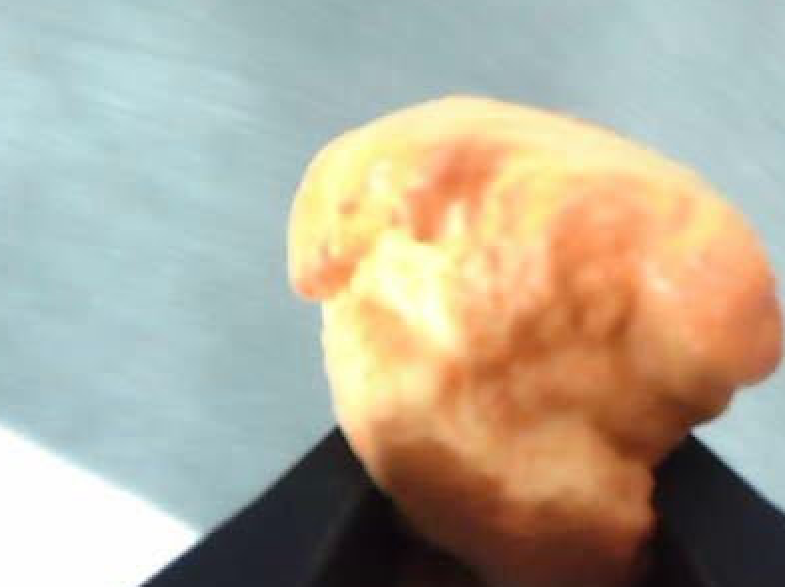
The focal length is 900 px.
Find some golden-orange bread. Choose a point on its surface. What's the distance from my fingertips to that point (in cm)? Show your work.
Where the fingertips would meet: pixel (510, 395), depth ≈ 12.3 cm
Golden-orange bread: pixel (528, 324), depth ≈ 7.8 cm
Forward = object depth - fingertip depth = 7.8 - 12.3 = -4.5 cm
Right of the fingertips ≈ 0.1 cm
Down from the fingertips ≈ -1.7 cm
Total distance = sqrt(forward^2 + right^2 + down^2) = sqrt((-4.5)^2 + 0.1^2 + (-1.7)^2) = 4.8 cm
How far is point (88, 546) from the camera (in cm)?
33.9
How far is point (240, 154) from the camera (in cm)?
34.0
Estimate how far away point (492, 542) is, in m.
0.077
